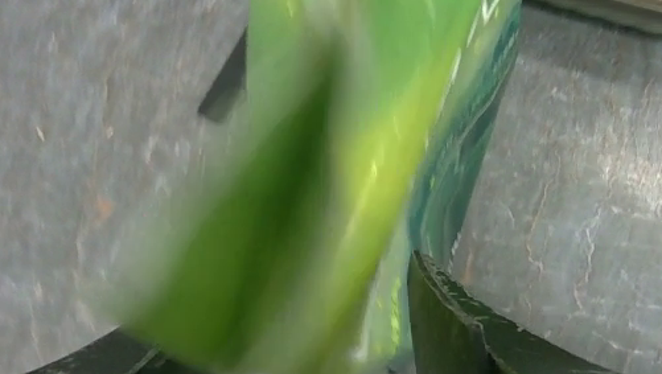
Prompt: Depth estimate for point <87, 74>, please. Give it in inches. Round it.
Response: 18 inches

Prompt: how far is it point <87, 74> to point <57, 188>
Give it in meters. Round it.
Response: 0.09 meters

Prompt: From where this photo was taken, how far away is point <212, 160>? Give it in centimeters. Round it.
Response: 41 centimeters

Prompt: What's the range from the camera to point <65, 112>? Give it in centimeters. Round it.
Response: 45 centimeters

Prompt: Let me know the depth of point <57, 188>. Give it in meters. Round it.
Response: 0.44 meters

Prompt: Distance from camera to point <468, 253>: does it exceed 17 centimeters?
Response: Yep

